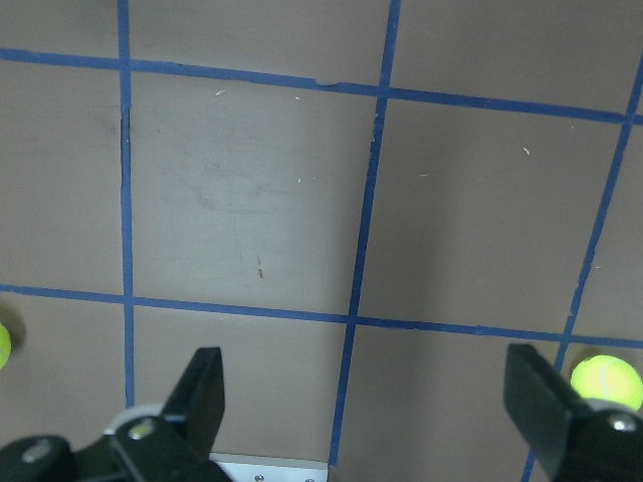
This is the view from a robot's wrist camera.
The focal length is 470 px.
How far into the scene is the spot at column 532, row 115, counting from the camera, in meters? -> approximately 0.448 m
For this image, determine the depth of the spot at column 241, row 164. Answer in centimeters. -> approximately 45.7 cm
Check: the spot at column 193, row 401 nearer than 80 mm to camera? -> nope
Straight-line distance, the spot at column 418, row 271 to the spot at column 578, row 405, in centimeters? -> approximately 38.8 cm
